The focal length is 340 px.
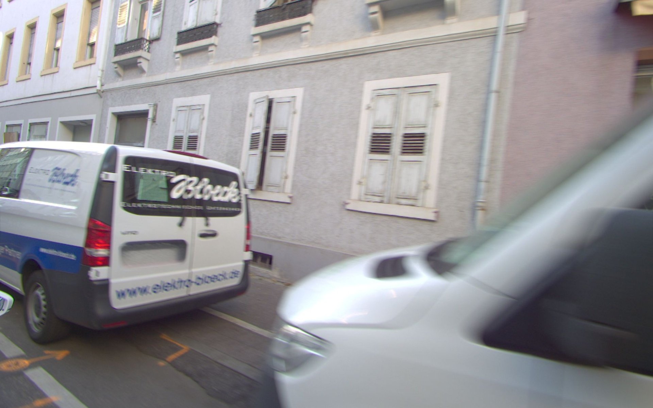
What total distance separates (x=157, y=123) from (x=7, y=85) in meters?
11.3

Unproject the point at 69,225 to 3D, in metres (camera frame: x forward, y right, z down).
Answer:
(2.77, -2.14, 0.10)

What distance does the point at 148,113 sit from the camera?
28.6 ft

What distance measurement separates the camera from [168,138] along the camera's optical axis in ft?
27.1

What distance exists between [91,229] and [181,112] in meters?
6.22

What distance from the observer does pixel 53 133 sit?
11564 millimetres

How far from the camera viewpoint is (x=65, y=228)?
2814mm

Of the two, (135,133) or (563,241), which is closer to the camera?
(563,241)

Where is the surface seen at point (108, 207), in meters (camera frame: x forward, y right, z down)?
(2.73, -1.79, -0.04)

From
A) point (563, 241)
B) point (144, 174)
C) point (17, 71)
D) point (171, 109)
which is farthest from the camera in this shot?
point (17, 71)

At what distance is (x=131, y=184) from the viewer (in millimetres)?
2841

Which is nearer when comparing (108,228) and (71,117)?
(108,228)

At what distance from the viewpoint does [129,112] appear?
30.5ft

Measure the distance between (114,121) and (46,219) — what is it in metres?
8.30

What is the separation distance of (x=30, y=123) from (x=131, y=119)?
6218 mm

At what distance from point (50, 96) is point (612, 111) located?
15.6 meters

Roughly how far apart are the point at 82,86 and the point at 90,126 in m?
1.20

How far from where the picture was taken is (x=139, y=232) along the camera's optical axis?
2.92 meters

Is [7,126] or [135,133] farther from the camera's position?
[7,126]

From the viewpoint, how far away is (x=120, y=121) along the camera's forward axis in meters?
9.95

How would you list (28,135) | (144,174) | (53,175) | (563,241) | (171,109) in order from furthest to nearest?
(28,135) → (171,109) → (53,175) → (144,174) → (563,241)

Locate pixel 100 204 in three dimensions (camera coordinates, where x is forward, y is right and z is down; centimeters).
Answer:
(270, -183, -7)

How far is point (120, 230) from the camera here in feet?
9.16
